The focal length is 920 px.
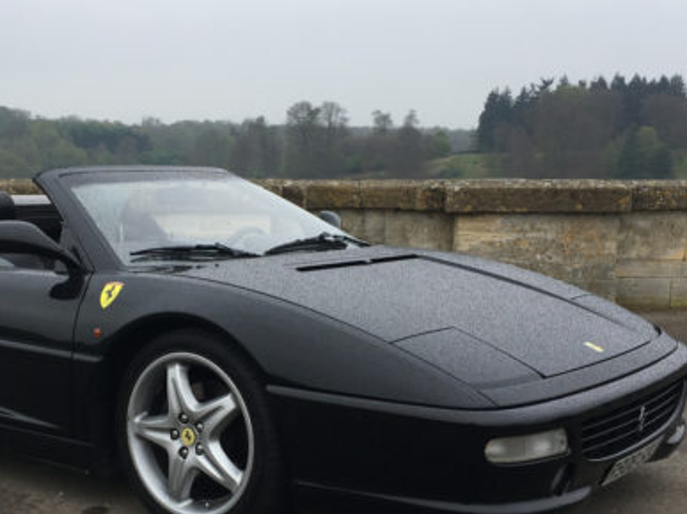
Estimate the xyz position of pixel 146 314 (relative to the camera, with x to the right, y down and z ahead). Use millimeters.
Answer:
(-614, 180, 2834)

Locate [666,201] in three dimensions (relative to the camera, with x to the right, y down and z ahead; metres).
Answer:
(2.53, -0.44, 7.65)

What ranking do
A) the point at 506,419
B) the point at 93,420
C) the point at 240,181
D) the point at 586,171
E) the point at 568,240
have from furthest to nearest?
the point at 586,171 → the point at 568,240 → the point at 240,181 → the point at 93,420 → the point at 506,419

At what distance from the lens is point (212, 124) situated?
34.6ft

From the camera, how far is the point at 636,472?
142 inches

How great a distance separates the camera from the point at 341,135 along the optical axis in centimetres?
1304

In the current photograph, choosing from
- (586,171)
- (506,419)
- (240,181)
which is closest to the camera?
(506,419)

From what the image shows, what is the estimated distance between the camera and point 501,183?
24.8ft

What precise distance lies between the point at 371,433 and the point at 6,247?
145 centimetres

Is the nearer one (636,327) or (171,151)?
(636,327)

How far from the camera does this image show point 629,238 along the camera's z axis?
774 centimetres

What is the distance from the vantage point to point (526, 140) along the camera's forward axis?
14.3 metres

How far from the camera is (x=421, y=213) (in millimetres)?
7681

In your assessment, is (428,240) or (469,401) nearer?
(469,401)

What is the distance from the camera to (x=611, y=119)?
15981mm

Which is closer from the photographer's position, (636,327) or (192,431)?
(192,431)

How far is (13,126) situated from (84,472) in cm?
963

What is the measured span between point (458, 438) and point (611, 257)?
5477mm

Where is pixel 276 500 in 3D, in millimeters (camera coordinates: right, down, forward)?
(-193, 699, 2630)

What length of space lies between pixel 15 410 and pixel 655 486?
7.53ft

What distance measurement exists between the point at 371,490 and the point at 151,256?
1.20 m

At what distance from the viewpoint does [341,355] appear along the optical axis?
8.39 feet

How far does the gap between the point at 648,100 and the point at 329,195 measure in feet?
46.2
